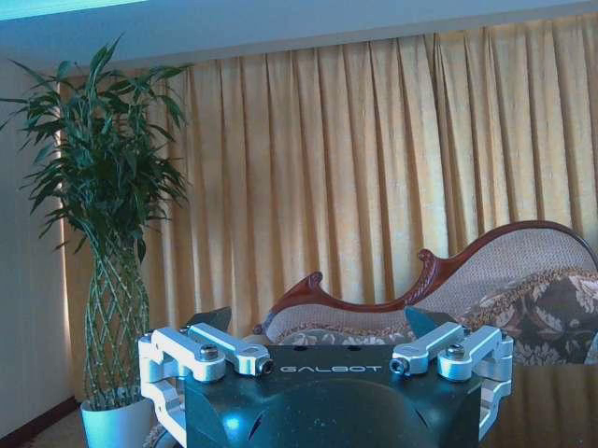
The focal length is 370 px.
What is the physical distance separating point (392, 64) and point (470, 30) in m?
0.558

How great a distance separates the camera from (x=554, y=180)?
232.6 centimetres

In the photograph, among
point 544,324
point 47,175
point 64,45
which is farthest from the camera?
point 64,45

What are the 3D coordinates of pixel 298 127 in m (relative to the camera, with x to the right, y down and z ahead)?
(-0.013, -0.682, 2.482)

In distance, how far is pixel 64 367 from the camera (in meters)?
2.517

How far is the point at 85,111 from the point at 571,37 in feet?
9.591

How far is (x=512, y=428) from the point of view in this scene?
480mm

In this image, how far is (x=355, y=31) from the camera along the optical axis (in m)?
2.273

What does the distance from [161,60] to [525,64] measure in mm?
2393

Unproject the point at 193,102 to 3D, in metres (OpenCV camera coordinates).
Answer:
(-0.744, -0.881, 2.560)

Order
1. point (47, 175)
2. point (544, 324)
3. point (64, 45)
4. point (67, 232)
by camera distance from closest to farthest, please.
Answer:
1. point (544, 324)
2. point (47, 175)
3. point (64, 45)
4. point (67, 232)

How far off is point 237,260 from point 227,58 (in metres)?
1.404

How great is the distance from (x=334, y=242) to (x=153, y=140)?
144.7 centimetres

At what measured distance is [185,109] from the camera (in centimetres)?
254.5

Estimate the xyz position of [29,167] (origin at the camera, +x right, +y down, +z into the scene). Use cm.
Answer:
(-173.2, -38.9, 233.2)

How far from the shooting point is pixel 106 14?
1860mm

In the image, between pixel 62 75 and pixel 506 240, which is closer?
pixel 62 75

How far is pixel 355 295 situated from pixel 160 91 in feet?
6.383

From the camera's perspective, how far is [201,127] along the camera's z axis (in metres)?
2.550

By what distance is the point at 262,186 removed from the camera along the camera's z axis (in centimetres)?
249.9

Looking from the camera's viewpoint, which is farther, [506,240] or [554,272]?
[506,240]

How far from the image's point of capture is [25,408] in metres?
2.201
